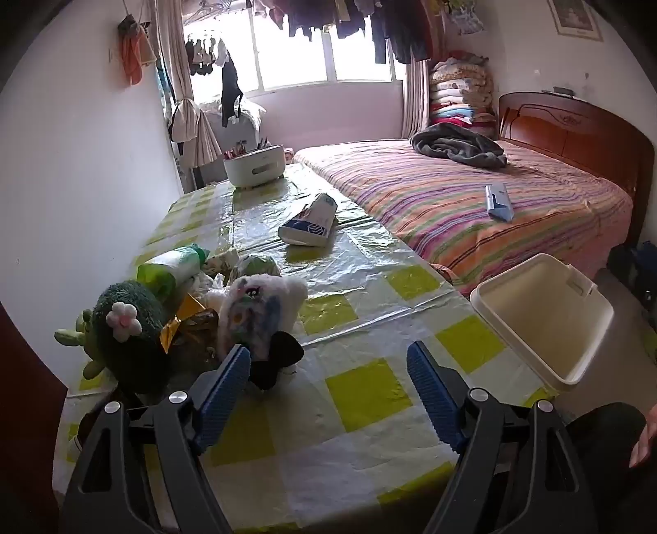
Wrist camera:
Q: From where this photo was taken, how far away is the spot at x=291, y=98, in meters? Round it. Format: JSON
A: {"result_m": 2.13}
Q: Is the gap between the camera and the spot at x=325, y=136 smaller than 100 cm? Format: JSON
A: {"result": false}
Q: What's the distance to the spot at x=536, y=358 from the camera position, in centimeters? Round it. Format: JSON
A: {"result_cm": 17}
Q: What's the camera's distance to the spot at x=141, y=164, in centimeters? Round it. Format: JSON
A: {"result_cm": 85}
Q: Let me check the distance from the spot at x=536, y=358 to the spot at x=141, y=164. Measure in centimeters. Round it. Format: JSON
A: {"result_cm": 141}
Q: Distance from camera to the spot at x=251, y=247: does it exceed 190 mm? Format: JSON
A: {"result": true}
